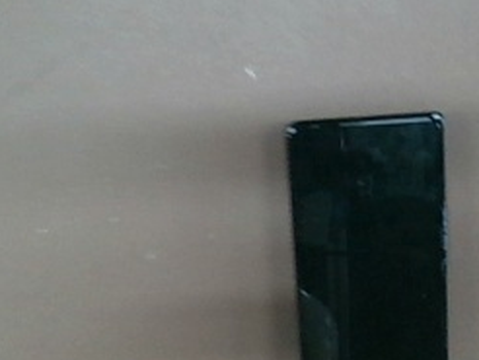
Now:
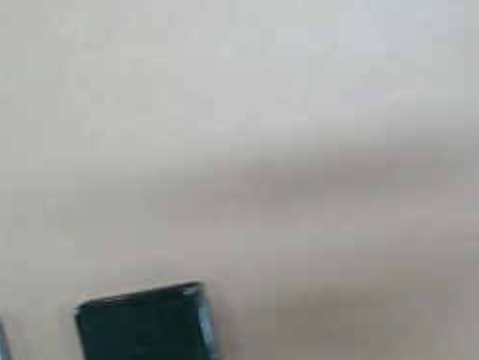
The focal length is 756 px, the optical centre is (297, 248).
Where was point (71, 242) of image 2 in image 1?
out of view
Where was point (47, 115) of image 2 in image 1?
out of view
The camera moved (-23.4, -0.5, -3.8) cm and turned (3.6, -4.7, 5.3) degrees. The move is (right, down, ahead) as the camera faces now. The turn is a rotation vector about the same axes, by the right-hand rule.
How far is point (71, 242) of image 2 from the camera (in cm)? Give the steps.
Same point in image 1: out of view, so can't triangulate
Depth by eye ≈ 40.7 cm
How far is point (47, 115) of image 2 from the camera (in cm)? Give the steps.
Same point in image 1: out of view, so can't triangulate
Depth by eye ≈ 39.4 cm
